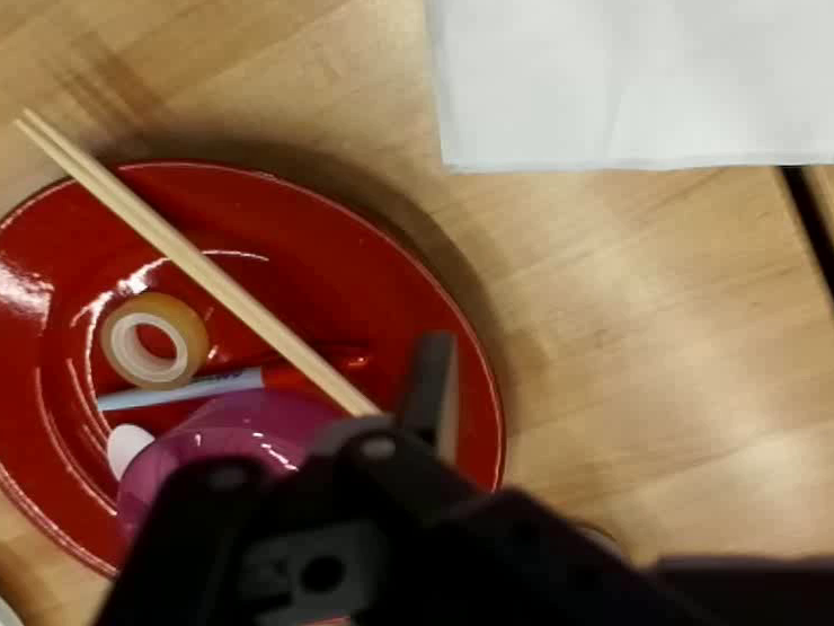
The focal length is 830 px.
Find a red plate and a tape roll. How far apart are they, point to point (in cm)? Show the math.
Red plate: at (62, 262), depth ≈ 36.1 cm
Tape roll: at (152, 372), depth ≈ 38.8 cm
Difference in the image plane ≈ 5.8 cm
Depth difference = 38.8 − 36.1 = 2.7 cm
Total distance = √(difference in the image plane² + depth difference²) = √(5.8² + 2.7²) = 6.4 cm
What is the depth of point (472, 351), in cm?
35.6
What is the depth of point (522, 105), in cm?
33.2
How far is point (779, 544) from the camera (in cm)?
41.7
